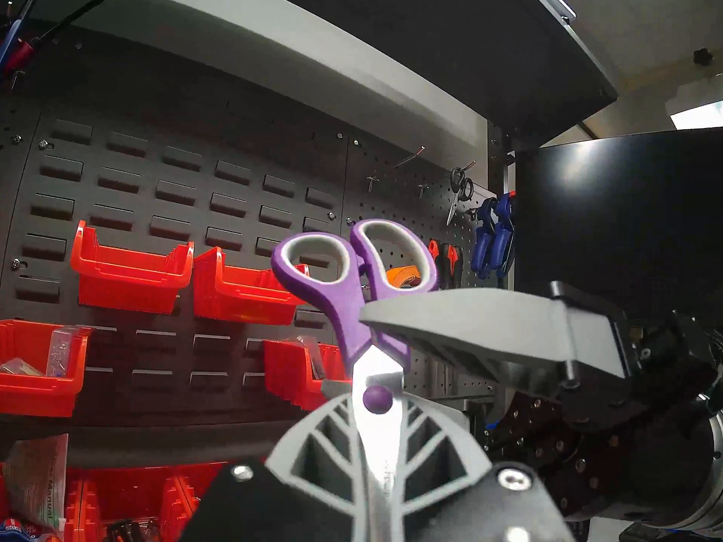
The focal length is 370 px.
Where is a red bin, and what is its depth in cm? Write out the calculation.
Position in the image: (117, 279)
Endpoints: (70, 260), (188, 282)
Size in the image = √((188 − 70)² + (282 − 260)²) = 120 px
True size ≈ 10.3 cm
Depth = focal length × true size ÷ size in the image = 370 × 10.3 ÷ 120 = 31.8 cm
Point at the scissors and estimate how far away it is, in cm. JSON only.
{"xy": [375, 360], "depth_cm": 12.6}
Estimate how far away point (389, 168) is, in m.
0.71
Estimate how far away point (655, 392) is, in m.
0.11
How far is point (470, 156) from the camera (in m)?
1.04
